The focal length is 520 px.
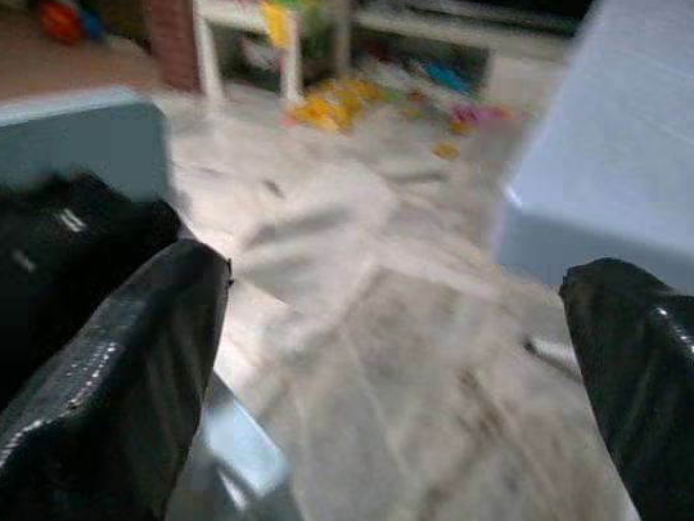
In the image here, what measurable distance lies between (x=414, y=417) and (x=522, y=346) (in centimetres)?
30.8

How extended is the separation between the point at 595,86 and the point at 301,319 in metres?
0.838

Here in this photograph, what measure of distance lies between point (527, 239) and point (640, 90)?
0.222 metres

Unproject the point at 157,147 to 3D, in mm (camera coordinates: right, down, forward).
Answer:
(-227, -135, 624)

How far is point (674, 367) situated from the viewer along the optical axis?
0.219 feet

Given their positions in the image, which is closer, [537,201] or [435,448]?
[537,201]

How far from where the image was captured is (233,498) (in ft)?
1.940

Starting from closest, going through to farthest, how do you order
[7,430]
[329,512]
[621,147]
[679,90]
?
[7,430], [621,147], [679,90], [329,512]

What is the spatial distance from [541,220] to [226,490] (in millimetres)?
491

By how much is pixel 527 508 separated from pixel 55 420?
94.8 cm

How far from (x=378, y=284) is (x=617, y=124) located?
90.7 cm

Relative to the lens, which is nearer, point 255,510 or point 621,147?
point 621,147

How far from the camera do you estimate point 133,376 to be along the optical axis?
0.064m

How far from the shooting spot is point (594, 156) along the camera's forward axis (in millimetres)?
311

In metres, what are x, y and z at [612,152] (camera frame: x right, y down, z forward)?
(0.165, -0.067, 0.315)

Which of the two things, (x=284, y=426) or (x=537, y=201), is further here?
(x=284, y=426)

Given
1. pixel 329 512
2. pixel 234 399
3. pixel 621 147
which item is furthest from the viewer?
pixel 329 512

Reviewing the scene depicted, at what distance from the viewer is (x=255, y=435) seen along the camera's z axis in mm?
648

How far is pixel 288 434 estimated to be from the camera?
93.6cm

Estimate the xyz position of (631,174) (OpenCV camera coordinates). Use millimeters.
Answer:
(166, -50, 296)

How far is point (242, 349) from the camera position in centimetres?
107.6

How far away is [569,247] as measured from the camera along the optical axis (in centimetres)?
28.0

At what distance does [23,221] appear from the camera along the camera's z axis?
0.355 meters
